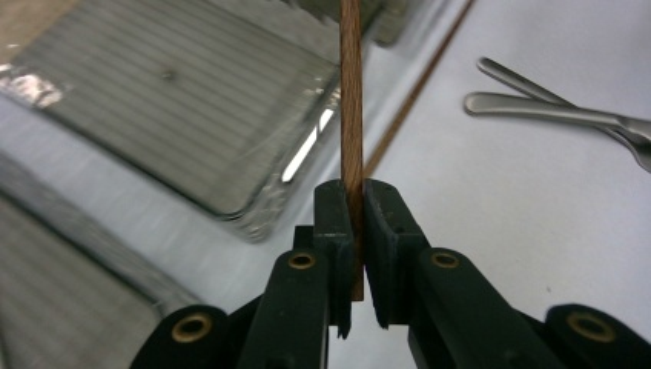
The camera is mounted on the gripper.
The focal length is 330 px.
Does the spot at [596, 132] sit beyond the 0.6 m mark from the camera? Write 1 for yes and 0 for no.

0

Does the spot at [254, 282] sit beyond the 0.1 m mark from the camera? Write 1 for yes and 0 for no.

1

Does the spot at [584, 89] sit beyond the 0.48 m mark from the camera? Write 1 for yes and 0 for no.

0

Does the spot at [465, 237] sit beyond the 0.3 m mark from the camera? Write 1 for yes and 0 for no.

0

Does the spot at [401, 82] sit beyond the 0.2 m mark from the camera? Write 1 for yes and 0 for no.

1

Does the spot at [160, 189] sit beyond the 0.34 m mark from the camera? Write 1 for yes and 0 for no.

0

